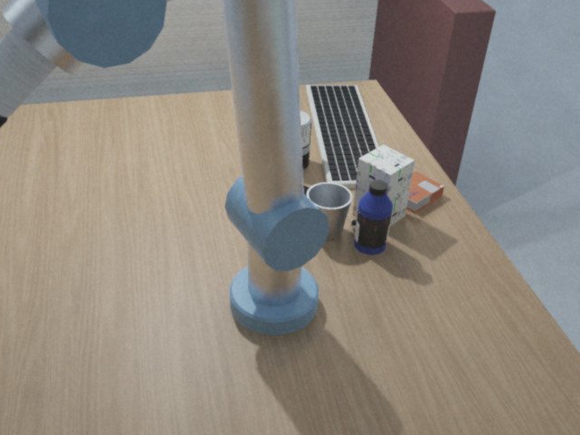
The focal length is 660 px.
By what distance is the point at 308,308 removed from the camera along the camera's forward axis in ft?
3.292

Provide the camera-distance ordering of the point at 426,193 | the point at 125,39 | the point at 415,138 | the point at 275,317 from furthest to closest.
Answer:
the point at 415,138, the point at 426,193, the point at 275,317, the point at 125,39

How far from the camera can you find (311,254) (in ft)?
3.097

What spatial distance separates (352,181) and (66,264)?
560 millimetres

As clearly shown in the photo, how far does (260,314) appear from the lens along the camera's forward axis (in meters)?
0.988

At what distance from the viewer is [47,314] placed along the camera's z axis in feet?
3.352

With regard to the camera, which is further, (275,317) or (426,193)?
(426,193)

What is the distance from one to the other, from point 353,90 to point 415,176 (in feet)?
1.300

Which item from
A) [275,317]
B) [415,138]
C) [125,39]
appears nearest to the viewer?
[125,39]

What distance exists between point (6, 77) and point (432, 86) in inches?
75.11

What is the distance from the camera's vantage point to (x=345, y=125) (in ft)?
4.883

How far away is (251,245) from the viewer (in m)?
0.928

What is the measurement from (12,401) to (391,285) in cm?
59.7

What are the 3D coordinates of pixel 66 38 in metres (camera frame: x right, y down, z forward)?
(-0.196, -0.157, 0.588)

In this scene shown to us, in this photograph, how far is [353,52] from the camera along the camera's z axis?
174.7cm

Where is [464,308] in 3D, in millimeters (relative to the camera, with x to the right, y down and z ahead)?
(285, 148, 1062)

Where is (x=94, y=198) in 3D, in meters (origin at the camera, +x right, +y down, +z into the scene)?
(-0.372, -0.036, 1.265)

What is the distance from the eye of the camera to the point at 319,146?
55.97 inches

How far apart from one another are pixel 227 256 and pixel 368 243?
24.5 centimetres

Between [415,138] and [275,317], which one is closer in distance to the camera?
[275,317]

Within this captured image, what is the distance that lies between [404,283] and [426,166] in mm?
376

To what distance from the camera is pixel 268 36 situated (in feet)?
2.394

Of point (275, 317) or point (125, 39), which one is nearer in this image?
point (125, 39)
